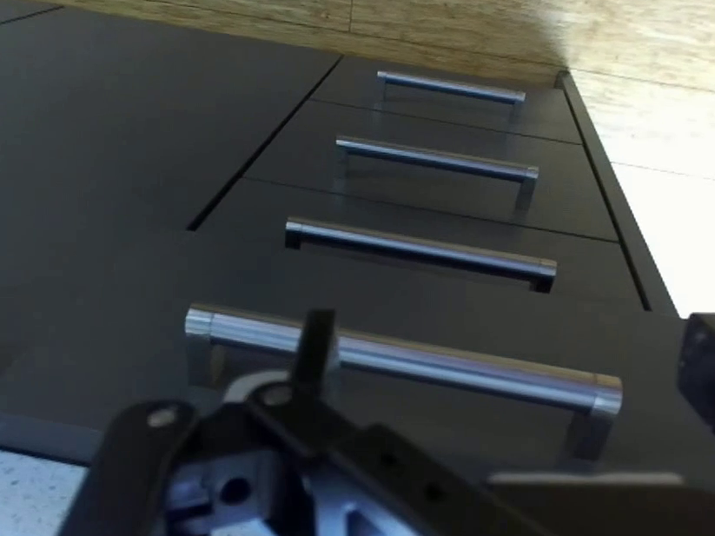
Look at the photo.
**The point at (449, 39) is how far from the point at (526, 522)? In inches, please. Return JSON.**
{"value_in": 40.0}

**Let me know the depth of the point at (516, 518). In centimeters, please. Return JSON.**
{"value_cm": 7.7}

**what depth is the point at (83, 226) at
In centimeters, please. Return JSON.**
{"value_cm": 44.0}

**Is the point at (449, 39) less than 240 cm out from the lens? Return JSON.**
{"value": true}

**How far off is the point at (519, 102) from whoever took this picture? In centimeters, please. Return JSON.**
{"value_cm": 74.3}

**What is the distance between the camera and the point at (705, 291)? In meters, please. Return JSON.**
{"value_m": 1.145}

